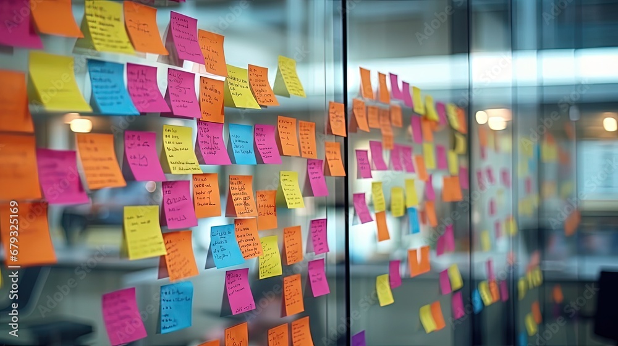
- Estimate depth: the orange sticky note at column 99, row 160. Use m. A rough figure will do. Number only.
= 1.15
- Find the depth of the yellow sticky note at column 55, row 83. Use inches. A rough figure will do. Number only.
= 43
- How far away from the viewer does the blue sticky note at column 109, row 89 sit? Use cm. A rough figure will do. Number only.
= 117
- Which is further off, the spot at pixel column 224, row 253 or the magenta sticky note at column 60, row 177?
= spot at pixel column 224, row 253
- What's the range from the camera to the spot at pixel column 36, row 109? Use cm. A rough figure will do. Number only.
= 109
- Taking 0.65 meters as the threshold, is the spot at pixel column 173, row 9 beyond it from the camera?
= Yes
